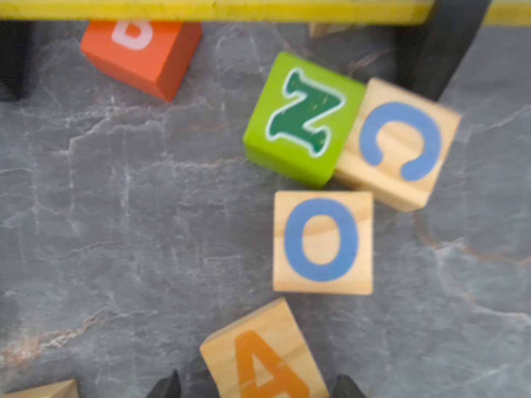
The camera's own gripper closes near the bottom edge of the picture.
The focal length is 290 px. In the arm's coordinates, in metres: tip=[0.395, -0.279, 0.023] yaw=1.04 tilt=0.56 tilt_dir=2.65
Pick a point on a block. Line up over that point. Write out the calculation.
Block: at (263, 369)
Where the gripper would land: (247, 394)
Gap right in the picture ≈ 0.005 m
Gap up in the picture ≈ 0.010 m
Picture right, in the arm's axes = (cos(yaw), sin(yaw)) = (cos(1.04), sin(1.04)) = (0.506, 0.862)
Picture up, in the arm's axes = (-sin(yaw), cos(yaw)) = (-0.862, 0.506)
Move = gap right × picture right + gap up × picture up = 0.005 × (0.506, 0.862) + 0.010 × (-0.862, 0.506) = (-0.006, 0.009) m
Goal = tip + move = (0.395, -0.279) + (-0.006, 0.009) = (0.389, -0.270) m
Distance to move = √((-0.006)² + 0.009²) = 0.011 m
Lined up already (within 0.02 m)? 0.011 < 0.02, so yes
